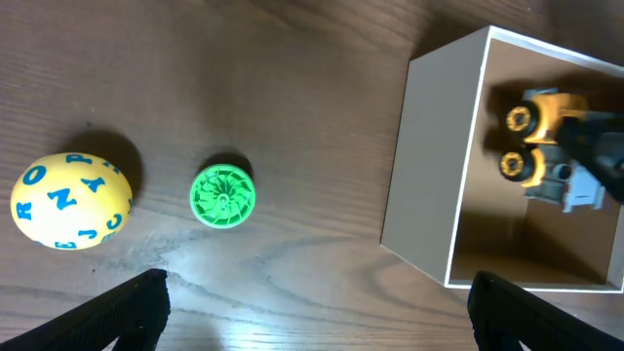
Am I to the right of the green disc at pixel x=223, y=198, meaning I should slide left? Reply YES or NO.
YES
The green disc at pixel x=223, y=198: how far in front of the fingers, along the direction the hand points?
Approximately 0.146 meters
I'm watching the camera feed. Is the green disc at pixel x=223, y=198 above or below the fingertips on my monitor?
Above
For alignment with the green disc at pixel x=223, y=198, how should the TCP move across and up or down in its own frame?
0.071 meters left, then 0.054 meters down
